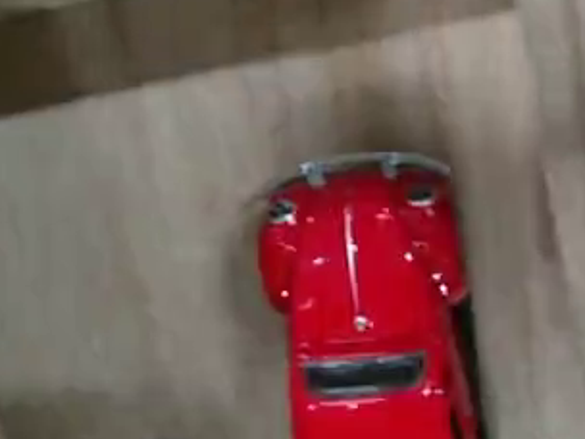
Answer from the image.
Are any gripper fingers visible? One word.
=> No
How far into the scene is the red toy car at pixel (372, 378), counting from the camera (inches)?
=> The z-distance from the camera to the red toy car at pixel (372, 378) is 6.0in.
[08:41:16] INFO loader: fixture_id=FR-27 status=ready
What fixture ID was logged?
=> FR-27
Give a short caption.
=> Red toy car seen from above
Compute the depth difference, the spot at pixel (45, 133) minus the spot at pixel (458, 158). Use inches.
=> Relative to the camera, the spot at pixel (45, 133) is deeper than the spot at pixel (458, 158) by 1.0in.
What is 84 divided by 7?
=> 12
What is the Euclidean distance between the red toy car at pixel (372, 378) and the spot at pixel (274, 2) (inches)?
=> The real-world distance between the red toy car at pixel (372, 378) and the spot at pixel (274, 2) is approximately 3.2in.
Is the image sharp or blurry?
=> Somewhat blurry
